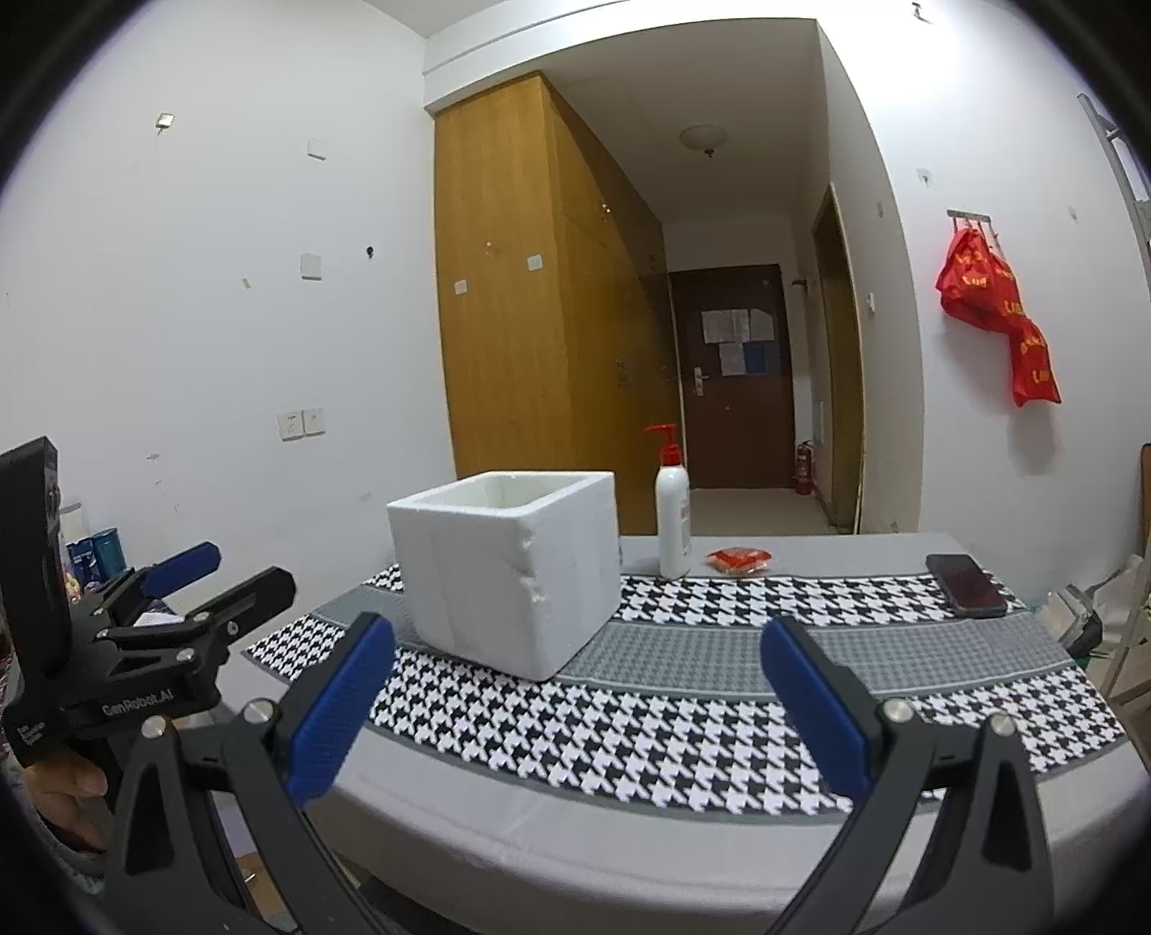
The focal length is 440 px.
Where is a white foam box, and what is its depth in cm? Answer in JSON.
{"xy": [509, 559], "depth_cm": 34.9}
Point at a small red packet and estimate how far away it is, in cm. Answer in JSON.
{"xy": [737, 559], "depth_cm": 54.4}
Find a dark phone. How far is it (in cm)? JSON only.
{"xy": [949, 569], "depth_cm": 40.4}
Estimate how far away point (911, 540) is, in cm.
54.1
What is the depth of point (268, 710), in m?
0.06
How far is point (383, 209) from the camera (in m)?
1.38
